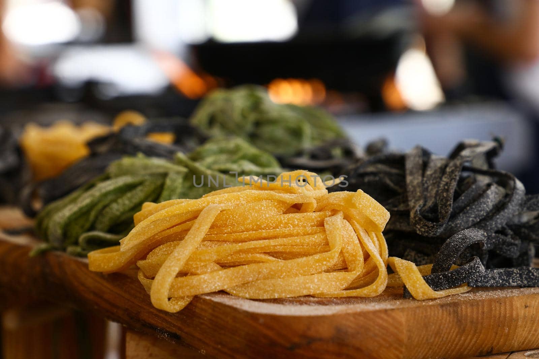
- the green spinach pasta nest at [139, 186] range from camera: 402 millimetres
